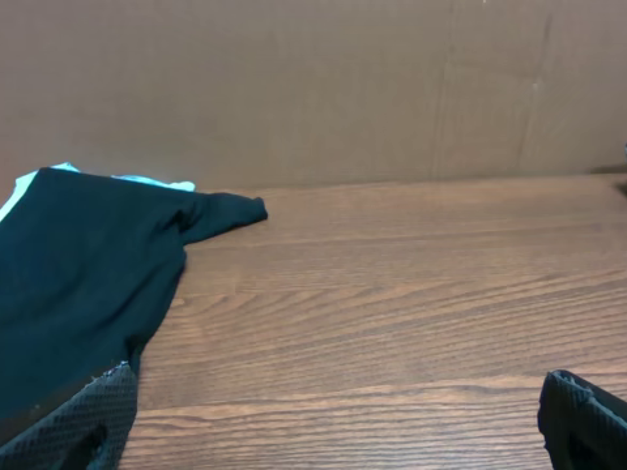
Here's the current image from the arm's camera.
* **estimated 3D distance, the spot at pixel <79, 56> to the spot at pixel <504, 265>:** 547 mm
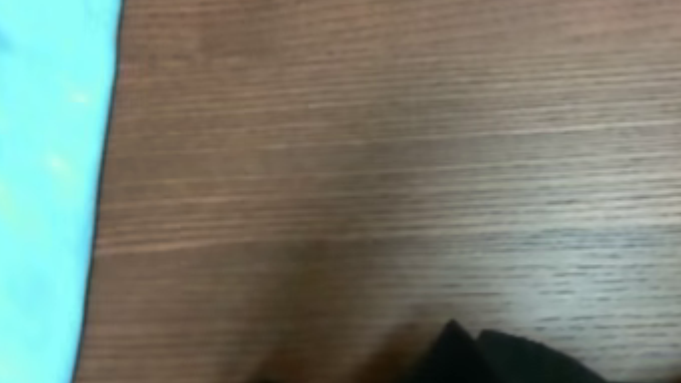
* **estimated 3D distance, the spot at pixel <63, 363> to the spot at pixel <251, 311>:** 83 mm
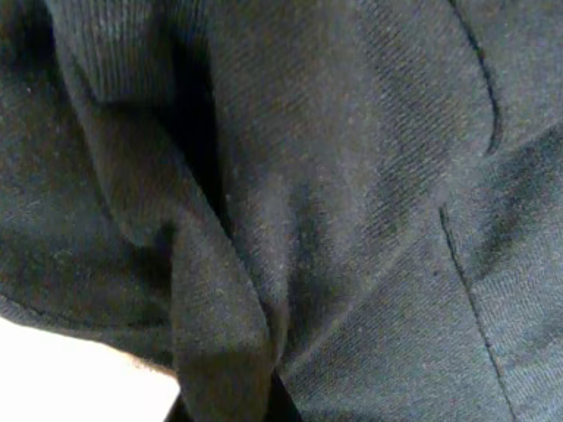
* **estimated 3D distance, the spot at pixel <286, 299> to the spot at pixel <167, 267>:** 26 mm
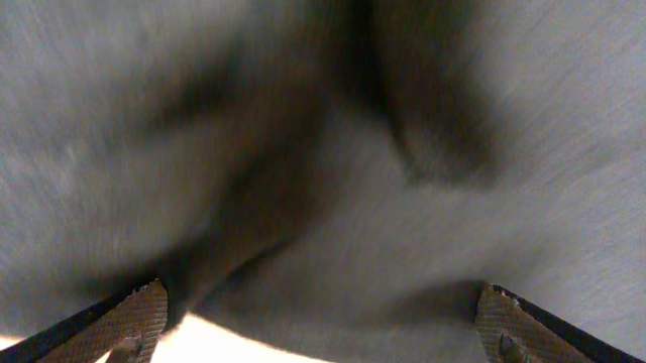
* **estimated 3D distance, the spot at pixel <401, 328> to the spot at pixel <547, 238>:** 56 mm
